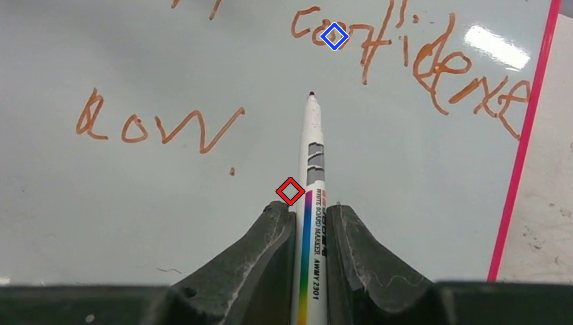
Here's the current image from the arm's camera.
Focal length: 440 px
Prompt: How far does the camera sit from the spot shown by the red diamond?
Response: 0.282 meters.

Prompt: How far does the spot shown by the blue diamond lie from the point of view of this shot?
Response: 0.266 meters.

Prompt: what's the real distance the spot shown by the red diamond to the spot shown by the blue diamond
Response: 0.101 meters.

